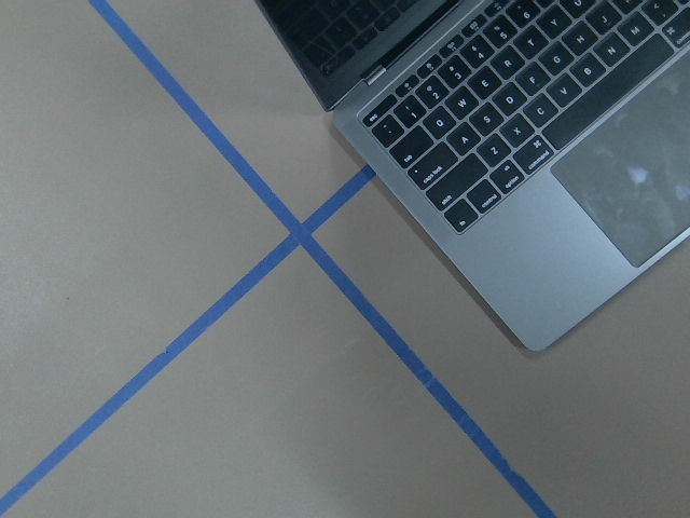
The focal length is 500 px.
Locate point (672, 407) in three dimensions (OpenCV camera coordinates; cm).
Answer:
(21.4, 9.5, 32.5)

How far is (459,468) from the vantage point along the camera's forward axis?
0.341 meters

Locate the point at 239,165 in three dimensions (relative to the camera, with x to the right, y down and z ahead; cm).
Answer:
(-7.4, -6.7, 35.1)

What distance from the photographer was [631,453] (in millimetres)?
329

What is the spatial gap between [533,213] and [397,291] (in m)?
0.103

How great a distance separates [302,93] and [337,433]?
0.237 metres

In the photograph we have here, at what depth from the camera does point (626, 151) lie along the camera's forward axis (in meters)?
0.319

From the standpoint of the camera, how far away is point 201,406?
36.1 centimetres

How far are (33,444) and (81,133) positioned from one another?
0.236m

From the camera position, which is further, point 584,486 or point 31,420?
point 31,420

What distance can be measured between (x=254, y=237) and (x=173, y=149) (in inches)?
3.41

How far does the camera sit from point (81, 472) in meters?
0.373

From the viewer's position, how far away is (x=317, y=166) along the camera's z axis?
0.345 metres

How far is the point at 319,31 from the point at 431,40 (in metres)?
0.109

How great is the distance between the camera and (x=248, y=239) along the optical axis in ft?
1.156

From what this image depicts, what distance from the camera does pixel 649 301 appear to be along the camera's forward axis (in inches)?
12.79

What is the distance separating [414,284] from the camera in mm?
340

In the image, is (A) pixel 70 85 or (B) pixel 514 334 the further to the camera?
(A) pixel 70 85

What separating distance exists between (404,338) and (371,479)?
10.2cm

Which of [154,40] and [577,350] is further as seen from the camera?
[154,40]

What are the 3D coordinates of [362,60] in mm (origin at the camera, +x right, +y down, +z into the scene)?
(11, -124, 309)
